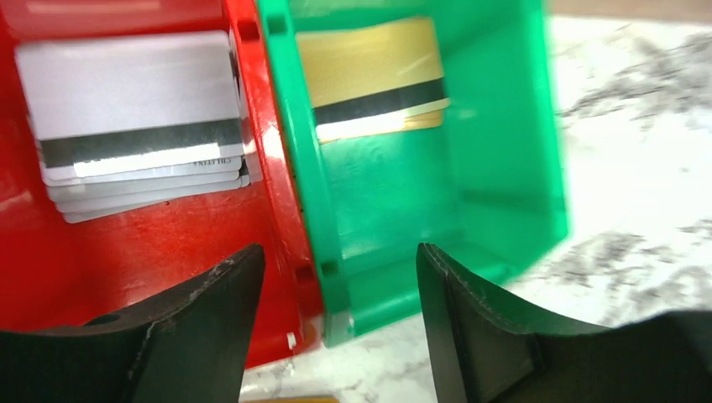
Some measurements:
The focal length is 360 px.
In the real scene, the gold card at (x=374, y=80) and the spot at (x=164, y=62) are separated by 4 inches, point to point.
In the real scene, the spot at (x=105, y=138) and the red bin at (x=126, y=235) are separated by 2 inches, point to point.
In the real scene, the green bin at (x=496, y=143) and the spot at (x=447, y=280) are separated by 5 inches, point to point.
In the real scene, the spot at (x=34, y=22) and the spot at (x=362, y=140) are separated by 6 inches, point to point.
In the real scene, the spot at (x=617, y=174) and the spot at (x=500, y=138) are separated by 6 inches, point to point.
